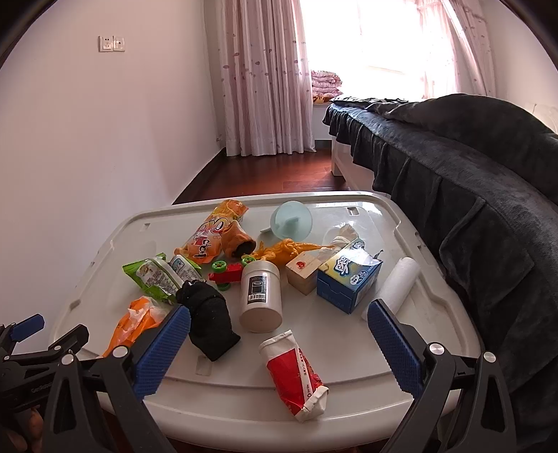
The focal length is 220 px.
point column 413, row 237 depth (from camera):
327 mm.
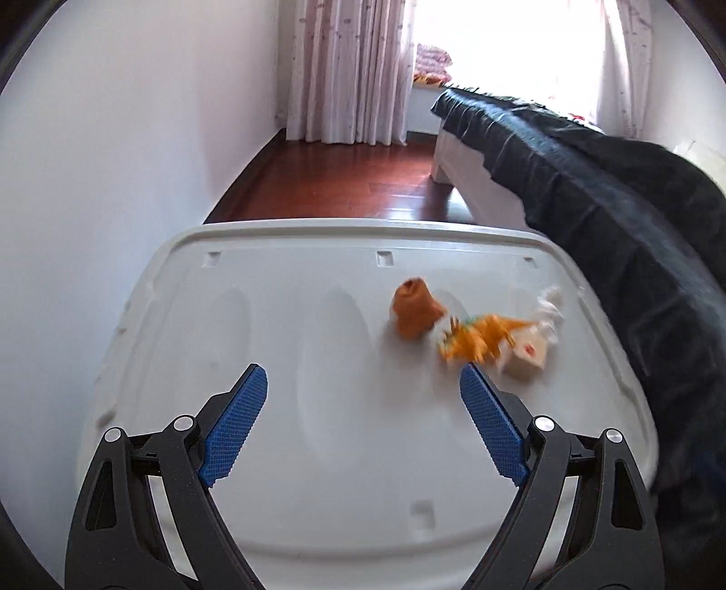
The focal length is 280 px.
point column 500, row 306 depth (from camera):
305 mm.
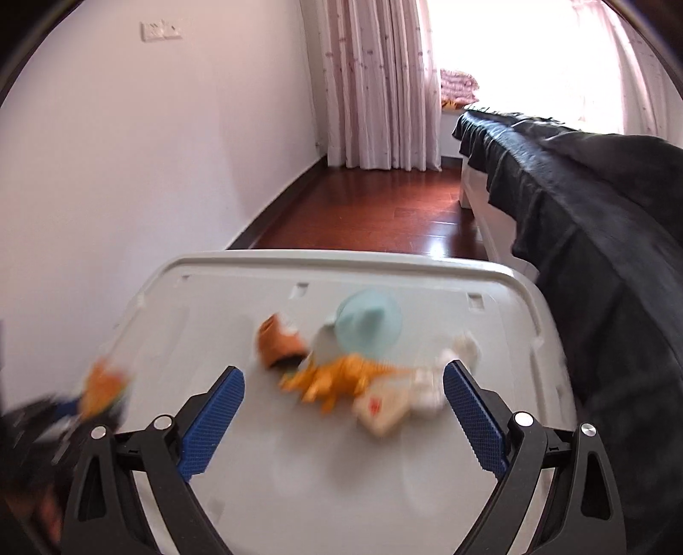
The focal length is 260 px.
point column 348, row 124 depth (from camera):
1517 mm.
